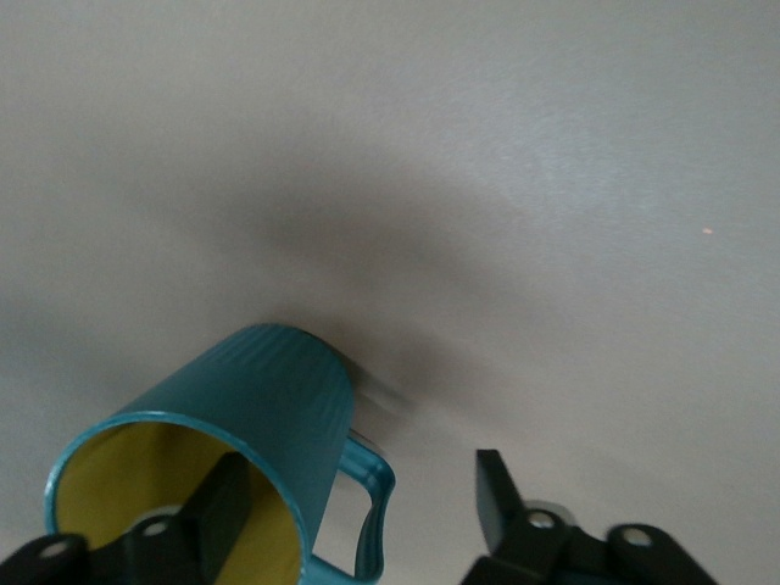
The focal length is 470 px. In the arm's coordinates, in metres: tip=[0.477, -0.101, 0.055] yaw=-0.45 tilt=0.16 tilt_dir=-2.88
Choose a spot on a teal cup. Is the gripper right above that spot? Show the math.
Teal cup: pixel (266, 396)
Where the gripper would land: (383, 395)
Offset right in the image ≈ -0.032 m
Offset up in the image ≈ 0.025 m
Image right, in the arm's axes = (cos(yaw), sin(yaw)) = (cos(-0.45), sin(-0.45)) = (0.900, -0.435)
Image up, in the arm's axes = (-sin(yaw), cos(yaw)) = (0.435, 0.900)
Move = offset right × image right + offset up × image up = -0.032 × (0.900, -0.435) + 0.025 × (0.435, 0.900) = (-0.018, 0.036) m
New position = tip + move = (0.477, -0.101) + (-0.018, 0.036) = (0.459, -0.065) m
Length of the move = √((-0.018)² + 0.036²) = 0.040 m
Lined up (within 0.02 m)? 0.040 ≥ 0.02, so no
